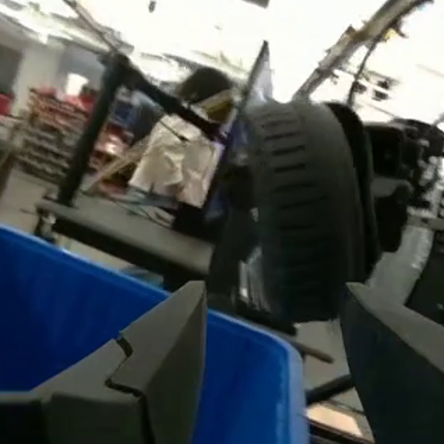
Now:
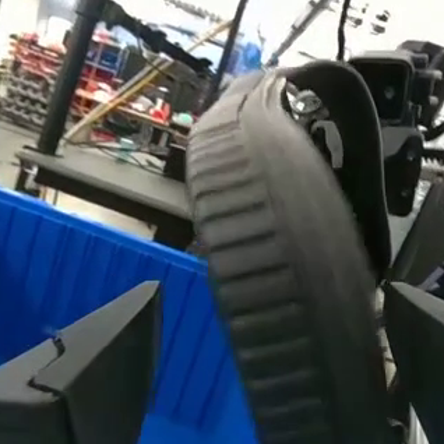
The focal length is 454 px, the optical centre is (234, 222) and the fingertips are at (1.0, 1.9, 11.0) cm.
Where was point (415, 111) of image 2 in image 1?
[408, 172]
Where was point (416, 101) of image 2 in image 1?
[408, 163]
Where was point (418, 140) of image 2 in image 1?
[406, 189]
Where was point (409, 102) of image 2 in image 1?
[403, 163]
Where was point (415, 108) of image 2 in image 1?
[408, 170]
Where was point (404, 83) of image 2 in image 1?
[398, 147]
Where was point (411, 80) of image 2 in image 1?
[404, 145]
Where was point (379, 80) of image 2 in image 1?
[378, 144]
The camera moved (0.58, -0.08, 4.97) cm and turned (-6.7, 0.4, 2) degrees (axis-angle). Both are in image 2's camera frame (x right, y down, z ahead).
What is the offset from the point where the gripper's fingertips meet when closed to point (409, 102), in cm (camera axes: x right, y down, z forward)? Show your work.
Match in image 1: (403, 163)
Lens distortion: small
Corrected for the turn = (403, 163) rotated by (6.7, -0.4, -2) degrees = (400, 102)
Disparity in x = 400 - 409 = -9 px, too small to triangulate
Depth ≈ 32.0 cm
Right of the camera ≈ 12.5 cm
Down from the camera ≈ -8.5 cm
Offset = (right, down, depth) - fingertips = (12.5, -8.5, 32.0) - (1.0, 1.9, 11.0) = (11.5, -10.4, 21.0) cm
Would closing now pinch that exact spot? no
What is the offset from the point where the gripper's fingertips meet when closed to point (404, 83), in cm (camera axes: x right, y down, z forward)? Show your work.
Match in image 1: (398, 147)
Lens distortion: small
Corrected for the turn = (398, 147) rotated by (6.7, -0.4, -2) degrees = (395, 86)
Disparity in x = 395 - 404 = -9 px, too small to triangulate
Depth ≈ 31.2 cm
Right of the camera = (x - centre x) · depth / focal length = (404 - 234) · 31.2 / 454 = 11.7 cm
Down from the camera = (y - centre y) · depth / focal length = (83 - 222) · 31.2 / 454 = -9.6 cm
Offset = (right, down, depth) - fingertips = (11.7, -9.6, 31.2) - (1.0, 1.9, 11.0) = (10.7, -11.5, 20.2) cm
Would closing now pinch that exact spot? no
